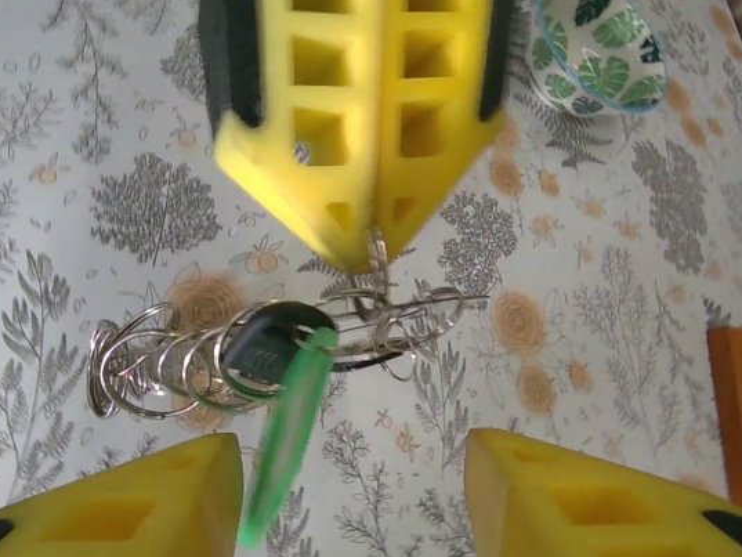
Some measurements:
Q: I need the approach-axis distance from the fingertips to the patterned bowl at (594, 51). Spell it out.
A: Forty centimetres
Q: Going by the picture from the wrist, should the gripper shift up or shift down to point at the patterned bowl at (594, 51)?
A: Up
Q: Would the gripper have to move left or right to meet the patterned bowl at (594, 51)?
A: Right
